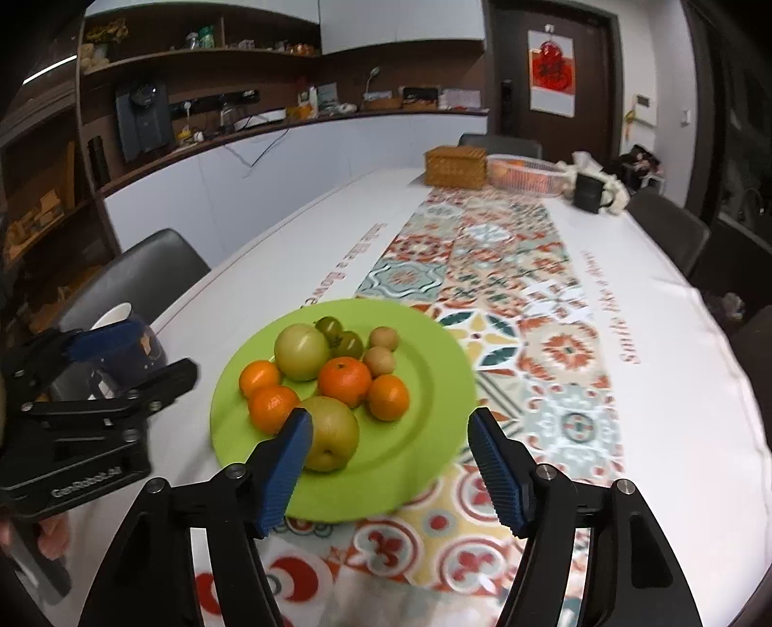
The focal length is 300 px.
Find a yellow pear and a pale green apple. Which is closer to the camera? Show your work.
Yellow pear: pixel (333, 432), depth ~ 16.2 cm
Pale green apple: pixel (302, 352), depth ~ 22.9 cm
Depths: 16.2 < 22.9
Answer: yellow pear
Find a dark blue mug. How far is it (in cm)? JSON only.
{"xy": [135, 365], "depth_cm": 22.1}
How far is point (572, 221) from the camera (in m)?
0.539
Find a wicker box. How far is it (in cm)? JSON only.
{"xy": [455, 167], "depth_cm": 67.3}
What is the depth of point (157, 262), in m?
0.393
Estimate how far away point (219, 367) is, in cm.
27.4
